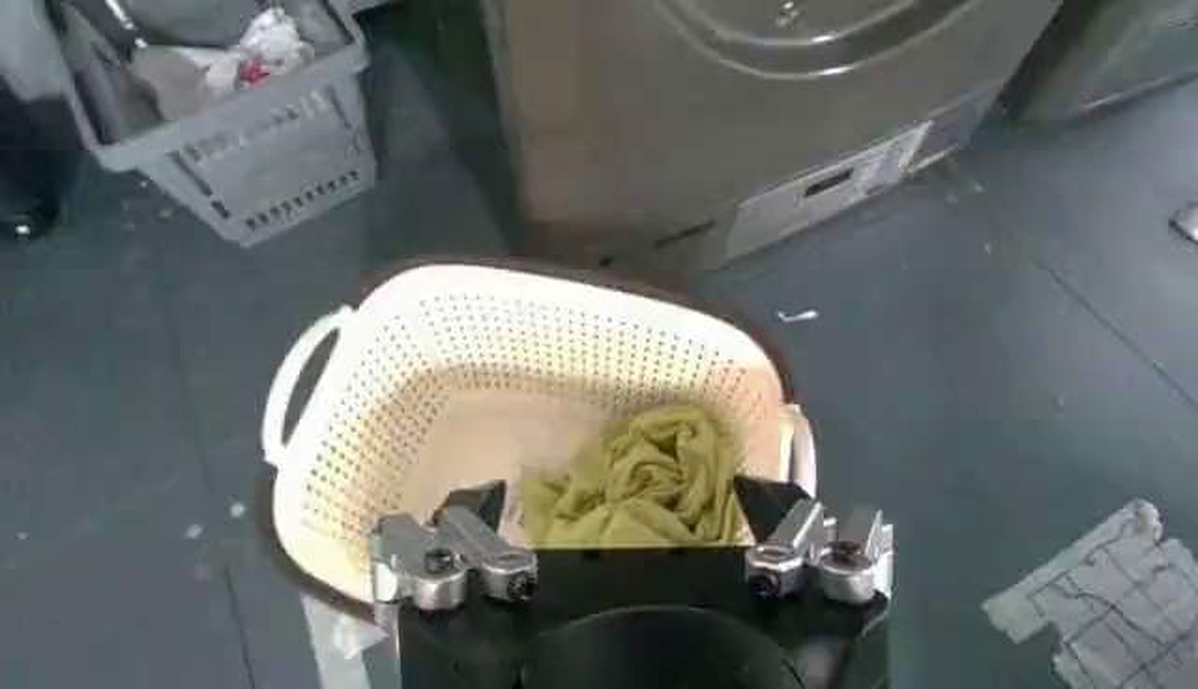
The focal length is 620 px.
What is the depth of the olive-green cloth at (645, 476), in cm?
60.6
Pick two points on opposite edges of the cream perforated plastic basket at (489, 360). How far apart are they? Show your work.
Real size ≈ 37.9 cm
Edge pixels: (270, 462), (758, 347)
Size in pixels = √((758 − 270)² + (462 − 347)²) = 501 px
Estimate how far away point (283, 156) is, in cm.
67.2
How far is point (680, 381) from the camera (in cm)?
58.7
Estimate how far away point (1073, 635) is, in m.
0.560
